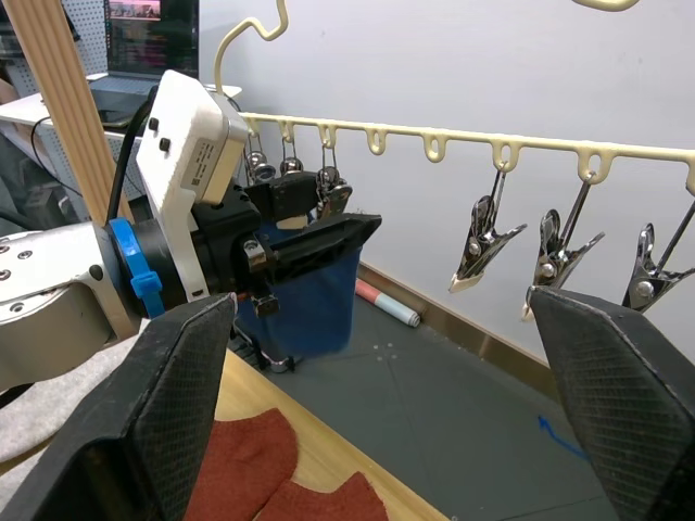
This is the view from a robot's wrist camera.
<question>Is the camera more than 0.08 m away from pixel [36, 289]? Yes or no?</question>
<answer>Yes.</answer>
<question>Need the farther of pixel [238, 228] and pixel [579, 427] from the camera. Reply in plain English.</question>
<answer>That would be pixel [238, 228].</answer>
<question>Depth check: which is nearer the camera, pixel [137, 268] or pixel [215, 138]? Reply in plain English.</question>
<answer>Pixel [215, 138] is the nearer one.</answer>
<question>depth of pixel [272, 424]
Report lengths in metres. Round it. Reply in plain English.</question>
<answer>0.35 m or so.</answer>
